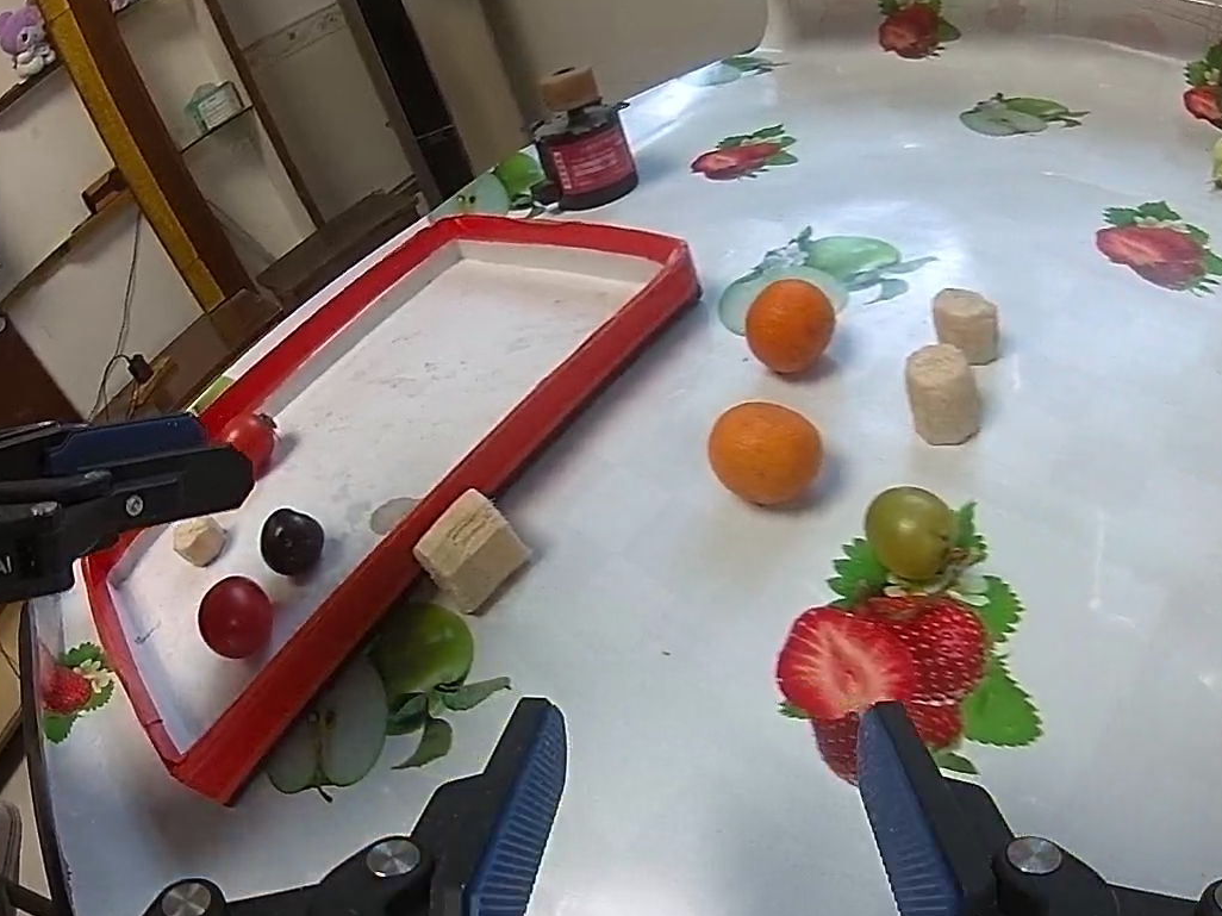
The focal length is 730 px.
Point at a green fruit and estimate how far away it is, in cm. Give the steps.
Location: (909, 522)
Endpoints: (899, 576), (918, 488)
Apparent size = √((918 - 899)² + (576 - 488)²) = 90 px
Physical size ≈ 2.6 cm
Depth = focal length · physical size / apparent size = 730 · 2.6 / 90 = 21.1 cm
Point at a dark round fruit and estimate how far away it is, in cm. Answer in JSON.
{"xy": [234, 614], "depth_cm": 23.4}
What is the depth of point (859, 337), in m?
0.29
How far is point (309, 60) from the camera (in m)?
1.62
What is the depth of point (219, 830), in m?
0.20
